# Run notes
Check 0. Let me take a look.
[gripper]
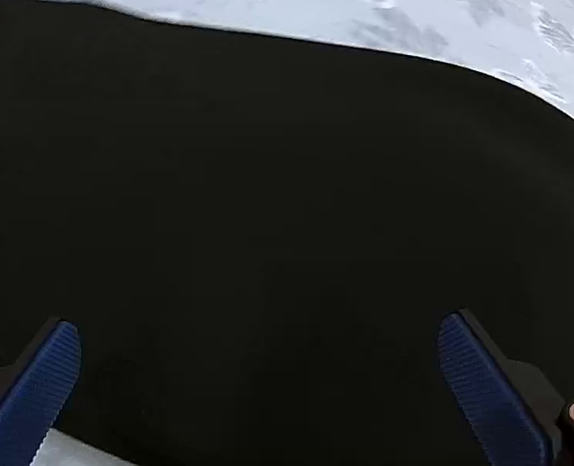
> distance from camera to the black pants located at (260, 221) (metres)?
0.177
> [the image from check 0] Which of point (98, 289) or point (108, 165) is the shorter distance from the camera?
point (98, 289)
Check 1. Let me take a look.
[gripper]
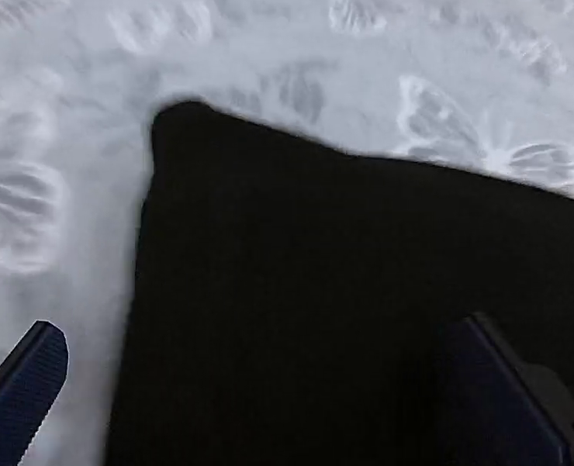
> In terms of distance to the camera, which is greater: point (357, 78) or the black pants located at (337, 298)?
point (357, 78)
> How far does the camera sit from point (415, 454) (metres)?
0.138
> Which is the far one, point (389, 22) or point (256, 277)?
point (389, 22)
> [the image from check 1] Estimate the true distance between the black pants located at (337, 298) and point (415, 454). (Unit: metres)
0.060
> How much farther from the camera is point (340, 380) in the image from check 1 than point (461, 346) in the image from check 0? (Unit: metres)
0.042
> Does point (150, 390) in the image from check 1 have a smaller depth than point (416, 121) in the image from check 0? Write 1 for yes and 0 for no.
1
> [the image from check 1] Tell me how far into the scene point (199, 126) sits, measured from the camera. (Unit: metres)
0.205
